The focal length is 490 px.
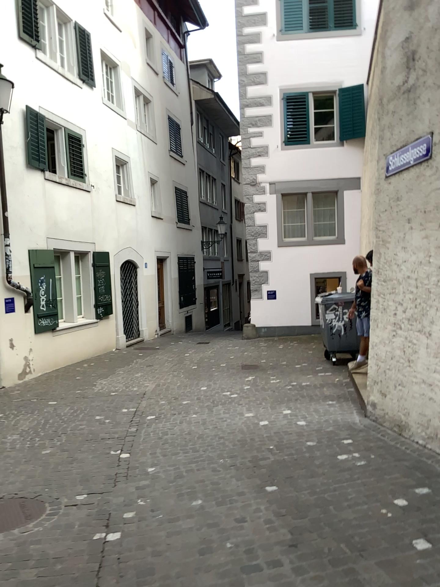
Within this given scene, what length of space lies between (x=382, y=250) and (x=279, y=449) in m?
2.20

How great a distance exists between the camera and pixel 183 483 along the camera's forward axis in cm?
393

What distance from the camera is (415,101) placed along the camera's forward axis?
14.6ft

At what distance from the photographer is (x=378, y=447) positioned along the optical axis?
4477mm

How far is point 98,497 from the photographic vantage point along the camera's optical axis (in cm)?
375

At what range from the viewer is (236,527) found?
3.07 meters

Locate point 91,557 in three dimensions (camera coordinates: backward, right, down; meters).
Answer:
(-2.85, -0.75, 1.58)

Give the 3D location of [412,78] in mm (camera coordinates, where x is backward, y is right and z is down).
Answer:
(-4496, 1789, -1932)

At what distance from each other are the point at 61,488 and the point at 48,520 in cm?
62

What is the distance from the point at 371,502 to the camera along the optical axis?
331 cm

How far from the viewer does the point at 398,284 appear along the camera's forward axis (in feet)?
15.3

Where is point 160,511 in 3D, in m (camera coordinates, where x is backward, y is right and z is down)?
(-3.42, -0.41, 1.58)

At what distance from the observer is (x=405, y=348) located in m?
4.52

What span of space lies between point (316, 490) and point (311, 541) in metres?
0.77

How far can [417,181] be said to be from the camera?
4.39m
